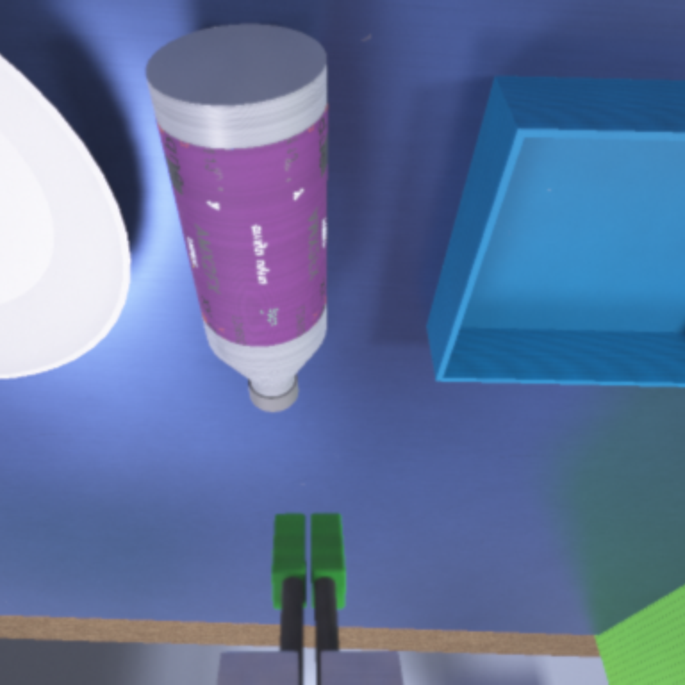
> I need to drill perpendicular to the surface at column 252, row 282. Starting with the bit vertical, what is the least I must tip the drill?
1 deg.
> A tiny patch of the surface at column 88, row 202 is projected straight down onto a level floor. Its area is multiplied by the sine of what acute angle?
63 deg.
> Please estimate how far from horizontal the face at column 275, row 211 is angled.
23 deg.
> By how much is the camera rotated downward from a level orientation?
40 deg.
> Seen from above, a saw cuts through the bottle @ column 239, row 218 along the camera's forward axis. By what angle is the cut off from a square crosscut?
89 deg.
